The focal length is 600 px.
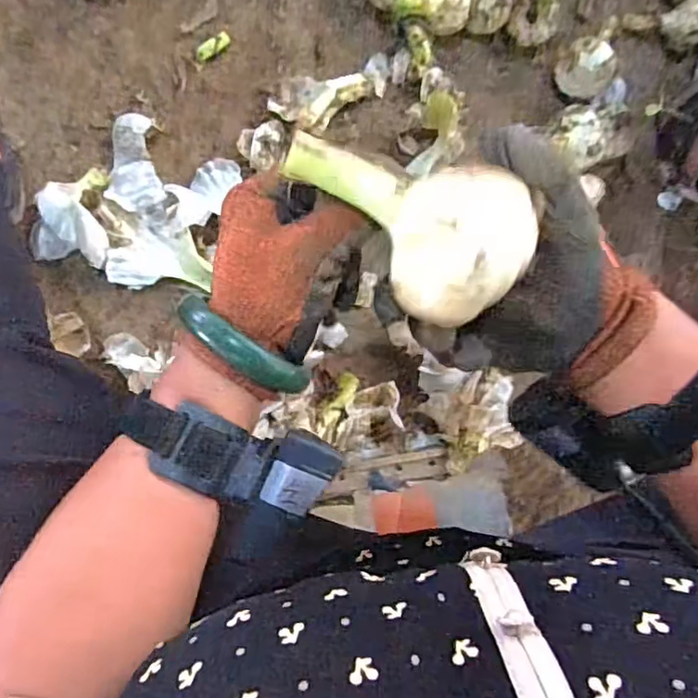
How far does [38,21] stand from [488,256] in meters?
0.545

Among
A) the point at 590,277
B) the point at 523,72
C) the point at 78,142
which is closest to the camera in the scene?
the point at 590,277

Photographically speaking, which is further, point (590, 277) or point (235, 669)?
point (590, 277)

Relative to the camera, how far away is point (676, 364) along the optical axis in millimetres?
286

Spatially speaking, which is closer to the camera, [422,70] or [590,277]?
[590,277]

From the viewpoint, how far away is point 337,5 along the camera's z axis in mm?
606

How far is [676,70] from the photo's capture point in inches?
26.81

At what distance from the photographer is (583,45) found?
0.608 m

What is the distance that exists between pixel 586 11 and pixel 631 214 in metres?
0.213

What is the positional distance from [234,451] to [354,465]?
344mm

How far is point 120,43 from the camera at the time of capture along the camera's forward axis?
22.32 inches

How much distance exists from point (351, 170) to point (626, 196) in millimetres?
513

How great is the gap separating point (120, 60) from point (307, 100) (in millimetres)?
184

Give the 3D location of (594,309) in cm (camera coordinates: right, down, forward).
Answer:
(10.8, -1.7, 28.2)

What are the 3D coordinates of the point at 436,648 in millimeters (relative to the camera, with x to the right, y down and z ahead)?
(28, 98, 195)

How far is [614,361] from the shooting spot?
297mm

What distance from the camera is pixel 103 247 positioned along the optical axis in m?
0.561

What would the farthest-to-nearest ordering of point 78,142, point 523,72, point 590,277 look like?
point 523,72, point 78,142, point 590,277

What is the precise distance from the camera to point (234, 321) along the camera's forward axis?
0.268 metres

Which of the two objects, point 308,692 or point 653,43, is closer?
point 308,692

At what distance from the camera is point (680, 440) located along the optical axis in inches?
11.32

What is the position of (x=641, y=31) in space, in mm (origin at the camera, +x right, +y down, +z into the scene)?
(294, -322, 661)

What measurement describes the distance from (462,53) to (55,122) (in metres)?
0.409
